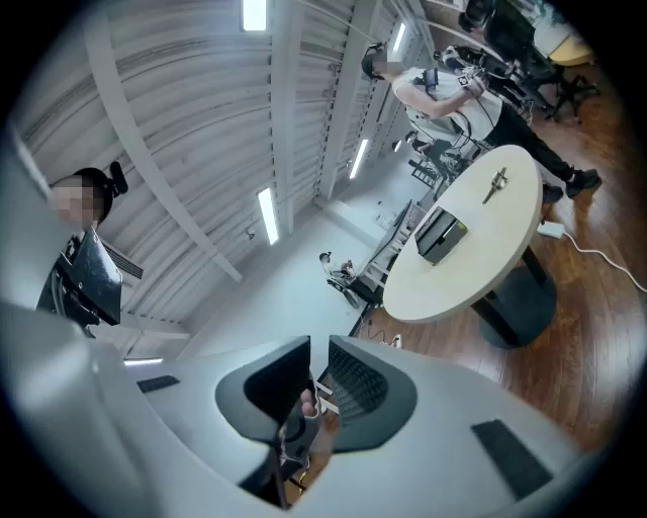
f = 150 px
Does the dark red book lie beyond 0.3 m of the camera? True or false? I'd need a view that shows the dark red book, and this one doesn't.
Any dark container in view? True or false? True.
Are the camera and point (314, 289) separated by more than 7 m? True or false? False.
